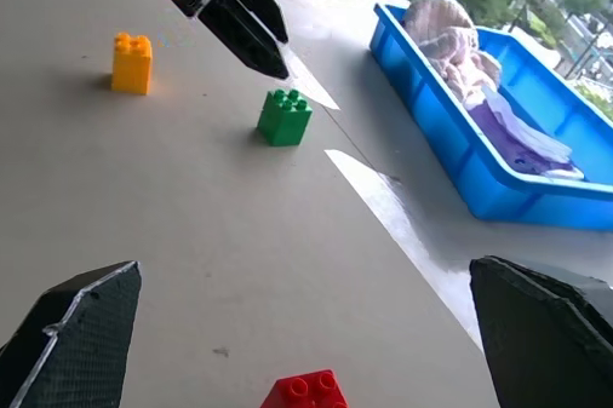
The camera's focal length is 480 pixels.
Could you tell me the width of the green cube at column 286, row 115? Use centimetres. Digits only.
3.9

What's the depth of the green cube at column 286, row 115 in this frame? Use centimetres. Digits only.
38.7

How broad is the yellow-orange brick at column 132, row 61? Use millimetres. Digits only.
30

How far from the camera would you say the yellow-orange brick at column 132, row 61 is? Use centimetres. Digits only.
37.9

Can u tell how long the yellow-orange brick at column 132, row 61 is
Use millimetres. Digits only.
46

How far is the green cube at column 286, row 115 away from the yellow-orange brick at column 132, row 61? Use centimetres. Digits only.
12.9

